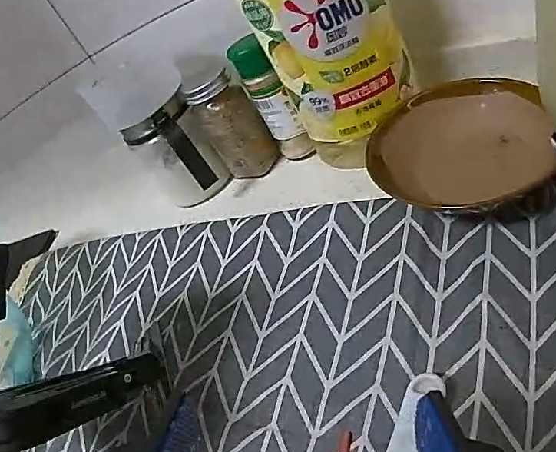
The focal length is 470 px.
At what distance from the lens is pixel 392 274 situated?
282mm

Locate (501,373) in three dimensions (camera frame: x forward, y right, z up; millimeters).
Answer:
(207, 111, -71)

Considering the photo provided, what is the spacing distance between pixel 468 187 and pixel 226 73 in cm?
21.6

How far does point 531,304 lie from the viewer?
0.22 meters

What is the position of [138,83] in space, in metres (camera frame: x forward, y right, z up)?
(0.368, -0.116, 0.120)

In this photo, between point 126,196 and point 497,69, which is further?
point 126,196

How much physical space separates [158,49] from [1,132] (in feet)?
0.97

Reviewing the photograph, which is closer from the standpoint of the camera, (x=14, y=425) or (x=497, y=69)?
(x=14, y=425)

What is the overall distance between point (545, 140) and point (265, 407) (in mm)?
247

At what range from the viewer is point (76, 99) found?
488 mm

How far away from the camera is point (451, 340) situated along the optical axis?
9.19 inches

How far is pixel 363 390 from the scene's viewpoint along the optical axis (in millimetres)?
237

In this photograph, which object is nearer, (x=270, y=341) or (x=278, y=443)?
(x=278, y=443)

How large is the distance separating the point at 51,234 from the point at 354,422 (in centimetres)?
49.2

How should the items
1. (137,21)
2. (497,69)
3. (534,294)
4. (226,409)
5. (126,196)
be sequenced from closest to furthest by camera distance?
(534,294) < (226,409) < (497,69) < (137,21) < (126,196)

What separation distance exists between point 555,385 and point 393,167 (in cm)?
17.8

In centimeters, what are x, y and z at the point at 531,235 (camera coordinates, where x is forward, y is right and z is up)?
(25.3, 15.2, -0.3)

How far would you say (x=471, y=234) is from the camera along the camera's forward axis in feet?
0.90

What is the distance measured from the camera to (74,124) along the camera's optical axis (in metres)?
0.51

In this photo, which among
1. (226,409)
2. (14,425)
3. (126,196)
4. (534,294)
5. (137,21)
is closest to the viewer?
(14,425)

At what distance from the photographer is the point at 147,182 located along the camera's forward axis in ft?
1.71

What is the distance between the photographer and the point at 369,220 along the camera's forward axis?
320 millimetres

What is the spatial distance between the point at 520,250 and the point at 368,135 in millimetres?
149
